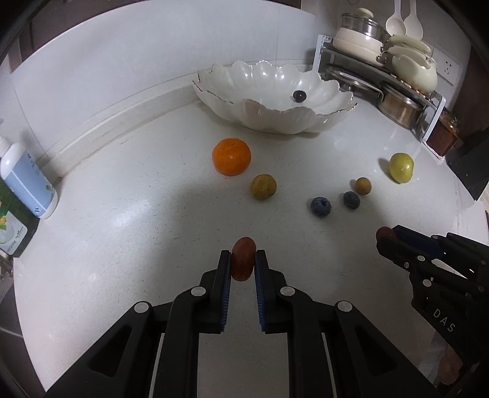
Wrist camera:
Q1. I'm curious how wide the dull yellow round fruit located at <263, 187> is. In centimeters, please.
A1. 2.9 cm.

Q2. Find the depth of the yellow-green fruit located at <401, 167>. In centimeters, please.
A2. 20.1 cm.

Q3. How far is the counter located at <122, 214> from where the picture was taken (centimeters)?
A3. 18.6 cm.

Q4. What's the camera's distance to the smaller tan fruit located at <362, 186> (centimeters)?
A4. 19.8 cm.

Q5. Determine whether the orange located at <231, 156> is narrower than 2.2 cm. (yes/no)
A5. No.

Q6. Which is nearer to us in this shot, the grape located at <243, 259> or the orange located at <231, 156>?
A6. The grape.

